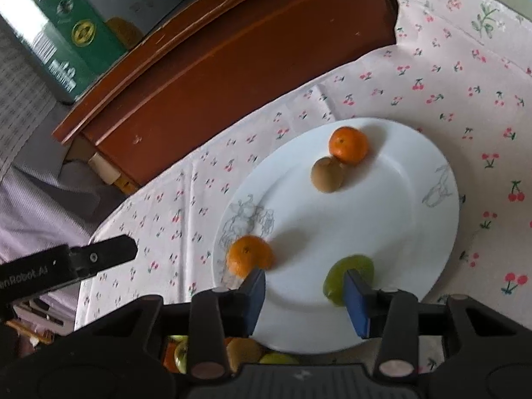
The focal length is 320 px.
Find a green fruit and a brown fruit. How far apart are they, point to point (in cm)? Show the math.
Green fruit: at (273, 357), depth ~ 18.6 cm
Brown fruit: at (326, 172), depth ~ 25.4 cm
Difference in the image plane ~ 12.7 cm
Depth difference = 25.4 - 18.6 = 6.8 cm
Total distance = sqrt(difference in the image plane**2 + depth difference**2) = sqrt(12.7**2 + 6.8**2) = 14.4 cm
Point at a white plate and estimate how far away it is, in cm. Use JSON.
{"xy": [395, 209], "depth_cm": 22.7}
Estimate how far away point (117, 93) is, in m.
0.324
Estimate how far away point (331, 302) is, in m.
0.204
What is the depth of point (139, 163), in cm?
42.2
